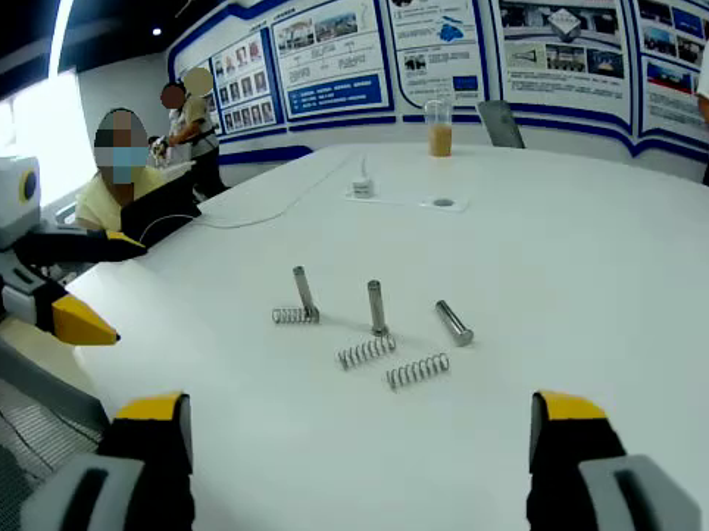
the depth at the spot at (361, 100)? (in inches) The spot at (361, 100) sits about 91.4 in away.
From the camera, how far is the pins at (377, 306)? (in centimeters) The depth is 28.0 cm.
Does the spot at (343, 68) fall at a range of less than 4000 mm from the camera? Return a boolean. true
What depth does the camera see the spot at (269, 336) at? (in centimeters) Roughly 31.6 cm.
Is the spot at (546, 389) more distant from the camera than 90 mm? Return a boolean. true
